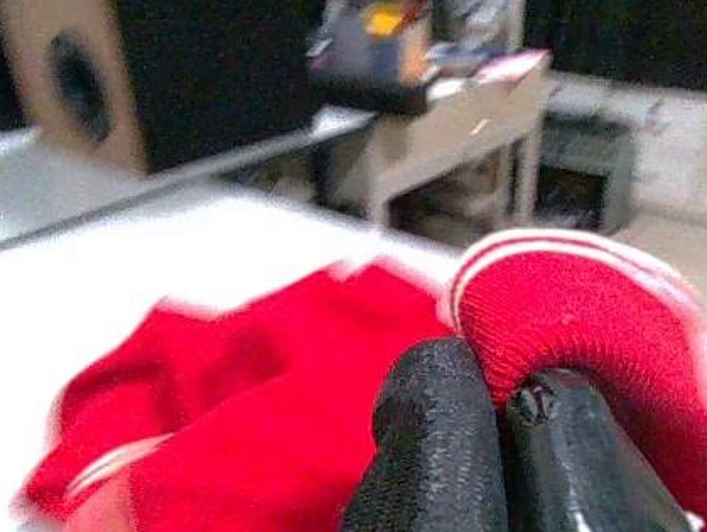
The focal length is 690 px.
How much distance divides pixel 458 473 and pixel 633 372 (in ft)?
0.116

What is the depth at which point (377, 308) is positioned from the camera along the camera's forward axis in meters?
0.403

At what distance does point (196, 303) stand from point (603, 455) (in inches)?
19.00

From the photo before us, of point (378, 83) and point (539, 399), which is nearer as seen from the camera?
point (539, 399)

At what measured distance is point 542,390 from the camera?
0.254 feet

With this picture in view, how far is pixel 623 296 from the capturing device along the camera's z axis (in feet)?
0.314

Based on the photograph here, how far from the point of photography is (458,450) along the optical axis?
65 mm

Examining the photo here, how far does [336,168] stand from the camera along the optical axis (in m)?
1.036

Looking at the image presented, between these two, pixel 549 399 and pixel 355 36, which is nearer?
pixel 549 399

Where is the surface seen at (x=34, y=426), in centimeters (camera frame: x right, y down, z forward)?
(-18.2, 9.3, 40.5)

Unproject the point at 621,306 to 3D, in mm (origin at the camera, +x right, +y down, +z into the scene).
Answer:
(38, 6, 93)

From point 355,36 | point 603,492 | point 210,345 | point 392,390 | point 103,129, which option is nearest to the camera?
point 603,492

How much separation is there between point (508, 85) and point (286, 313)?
0.936m

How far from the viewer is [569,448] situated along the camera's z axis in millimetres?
65

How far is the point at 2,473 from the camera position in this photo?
370 mm

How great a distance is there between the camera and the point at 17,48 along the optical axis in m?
0.876

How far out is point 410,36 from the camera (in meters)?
1.076

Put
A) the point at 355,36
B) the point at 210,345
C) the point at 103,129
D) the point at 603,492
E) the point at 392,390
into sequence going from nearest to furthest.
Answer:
1. the point at 603,492
2. the point at 392,390
3. the point at 210,345
4. the point at 103,129
5. the point at 355,36

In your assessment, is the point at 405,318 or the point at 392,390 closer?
the point at 392,390

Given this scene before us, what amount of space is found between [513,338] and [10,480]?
14.05 inches

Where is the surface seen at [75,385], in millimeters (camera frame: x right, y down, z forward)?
(-144, 63, 366)
